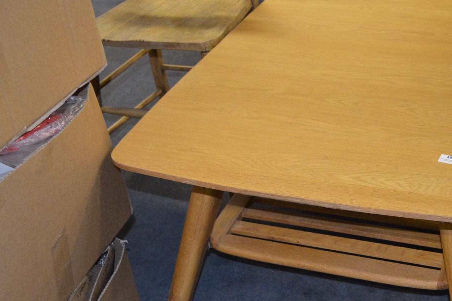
Length of the shelf slat at <332, 263> (feet)? Return JSON.
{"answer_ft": 1.4}
